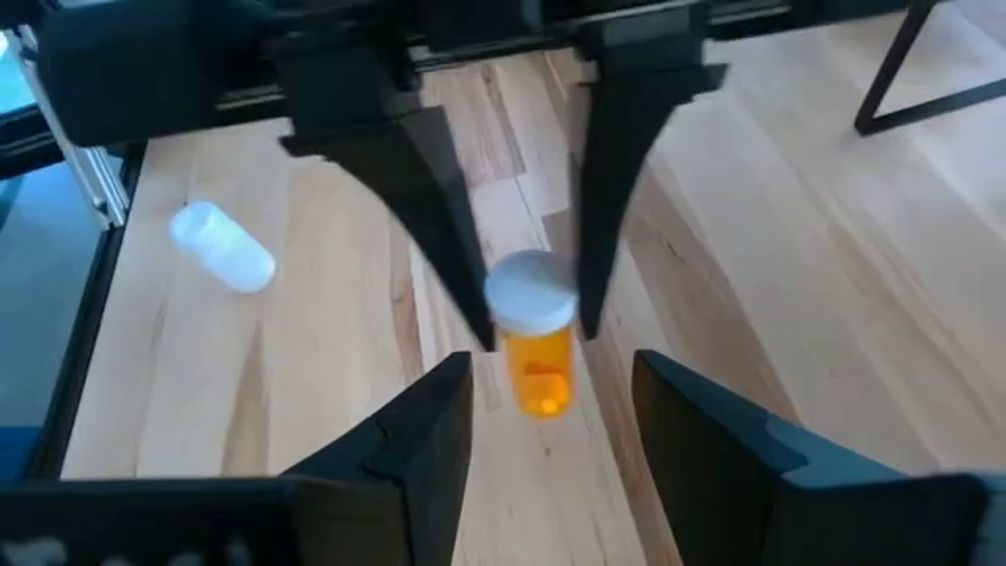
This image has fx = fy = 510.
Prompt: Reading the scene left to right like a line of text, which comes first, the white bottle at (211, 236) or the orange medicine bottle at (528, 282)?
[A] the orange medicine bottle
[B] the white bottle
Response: [B] the white bottle

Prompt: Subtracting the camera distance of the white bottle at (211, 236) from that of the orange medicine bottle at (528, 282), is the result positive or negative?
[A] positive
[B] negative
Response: [B] negative

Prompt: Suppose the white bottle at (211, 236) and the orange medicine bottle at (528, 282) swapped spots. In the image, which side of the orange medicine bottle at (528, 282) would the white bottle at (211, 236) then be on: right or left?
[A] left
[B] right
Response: [B] right

